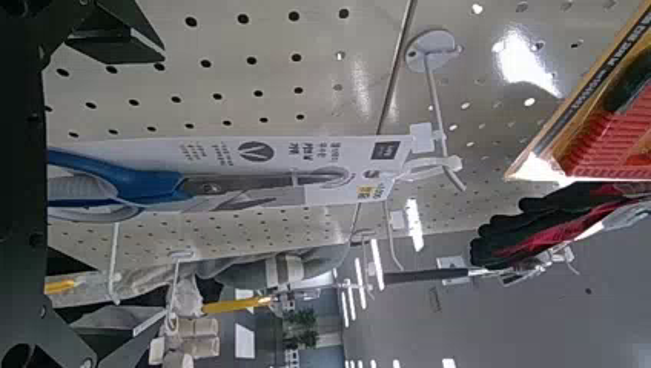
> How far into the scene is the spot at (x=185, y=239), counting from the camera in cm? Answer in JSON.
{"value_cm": 45.7}
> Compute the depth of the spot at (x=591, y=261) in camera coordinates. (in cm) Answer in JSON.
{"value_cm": 167.3}
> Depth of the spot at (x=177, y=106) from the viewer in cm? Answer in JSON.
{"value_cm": 24.1}
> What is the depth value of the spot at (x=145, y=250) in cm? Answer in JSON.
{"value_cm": 47.2}
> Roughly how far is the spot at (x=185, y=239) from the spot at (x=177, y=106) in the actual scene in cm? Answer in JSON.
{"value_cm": 26.8}
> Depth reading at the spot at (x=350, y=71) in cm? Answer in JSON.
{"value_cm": 23.3}
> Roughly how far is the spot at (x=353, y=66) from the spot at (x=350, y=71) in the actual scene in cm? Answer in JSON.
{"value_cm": 0.4}
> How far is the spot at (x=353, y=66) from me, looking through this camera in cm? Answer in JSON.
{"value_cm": 23.0}
